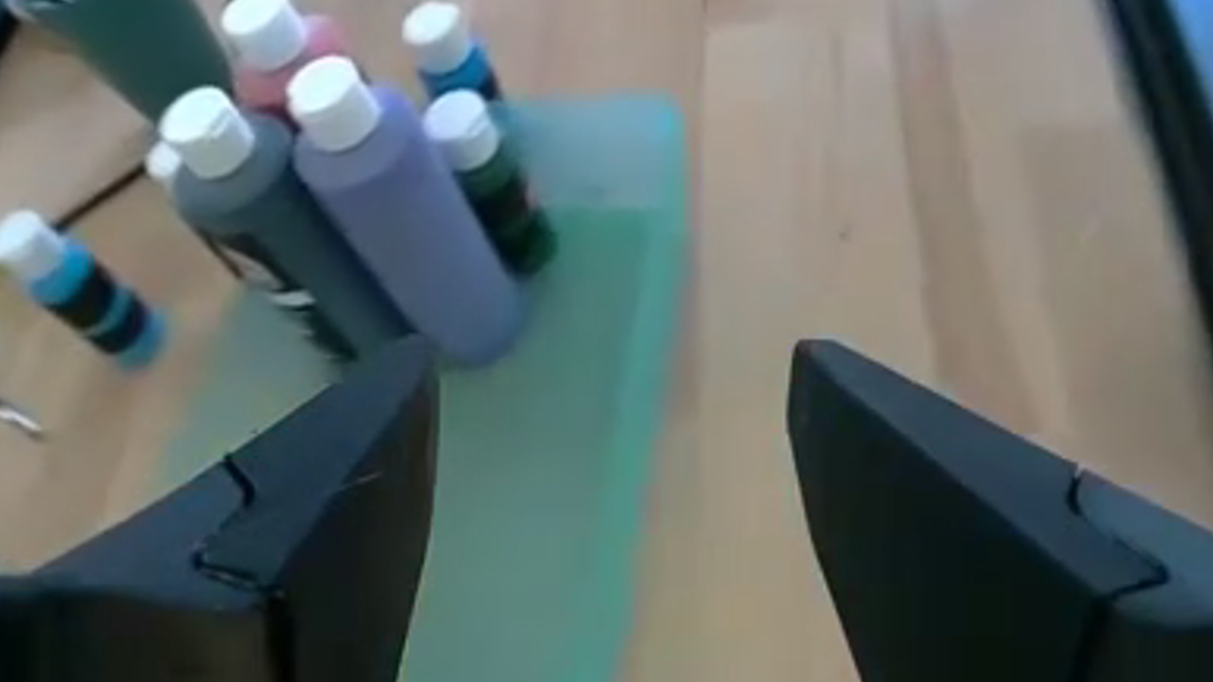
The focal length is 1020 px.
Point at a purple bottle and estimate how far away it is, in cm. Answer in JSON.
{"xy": [372, 168], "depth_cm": 36.4}
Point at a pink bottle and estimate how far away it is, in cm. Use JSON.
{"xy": [274, 36], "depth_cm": 39.6}
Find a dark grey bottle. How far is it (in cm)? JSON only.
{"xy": [246, 205], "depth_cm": 37.5}
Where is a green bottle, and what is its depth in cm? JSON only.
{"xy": [463, 130], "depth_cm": 41.5}
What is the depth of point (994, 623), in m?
0.068
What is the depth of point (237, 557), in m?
0.061
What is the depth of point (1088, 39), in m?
0.471
